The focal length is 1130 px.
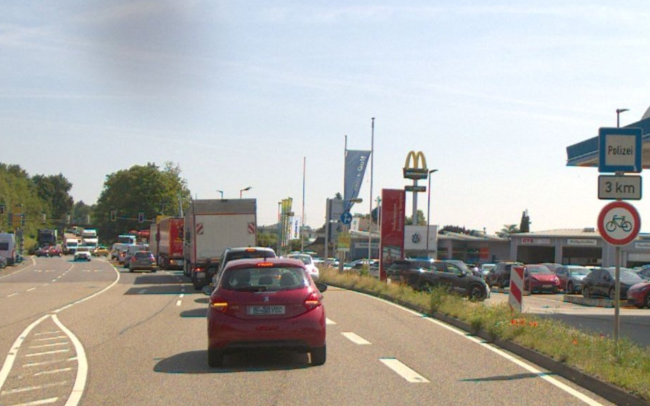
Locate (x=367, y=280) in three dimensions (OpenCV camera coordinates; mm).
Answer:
(1754, 3057, 46067)

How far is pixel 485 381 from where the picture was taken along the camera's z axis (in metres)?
13.4

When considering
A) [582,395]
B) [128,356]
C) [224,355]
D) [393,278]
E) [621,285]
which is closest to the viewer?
[582,395]

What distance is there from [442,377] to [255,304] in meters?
2.84

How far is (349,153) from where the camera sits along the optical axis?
63003 mm

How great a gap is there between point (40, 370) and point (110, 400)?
388cm

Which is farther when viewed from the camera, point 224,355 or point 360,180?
point 360,180

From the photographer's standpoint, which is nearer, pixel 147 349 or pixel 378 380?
pixel 378 380

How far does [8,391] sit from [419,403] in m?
5.12

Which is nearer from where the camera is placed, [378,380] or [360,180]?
[378,380]

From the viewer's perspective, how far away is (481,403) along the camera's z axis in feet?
37.3

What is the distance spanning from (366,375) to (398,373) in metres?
0.43

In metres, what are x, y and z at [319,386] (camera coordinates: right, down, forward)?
(-0.06, 2.06, 13.18)

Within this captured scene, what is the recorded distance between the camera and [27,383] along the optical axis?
14.2 m

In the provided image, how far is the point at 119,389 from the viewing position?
43.3ft

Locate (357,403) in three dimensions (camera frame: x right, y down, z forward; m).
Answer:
(0.33, 1.97, 11.54)

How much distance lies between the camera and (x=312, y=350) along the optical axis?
1569cm

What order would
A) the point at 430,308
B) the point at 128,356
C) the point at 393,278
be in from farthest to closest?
the point at 393,278
the point at 430,308
the point at 128,356

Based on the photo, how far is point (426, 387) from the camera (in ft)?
42.4

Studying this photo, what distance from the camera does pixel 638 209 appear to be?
15.4m

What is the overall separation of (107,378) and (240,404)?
11.6 feet

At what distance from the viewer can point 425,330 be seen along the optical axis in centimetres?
2259

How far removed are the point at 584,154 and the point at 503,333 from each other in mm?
21061
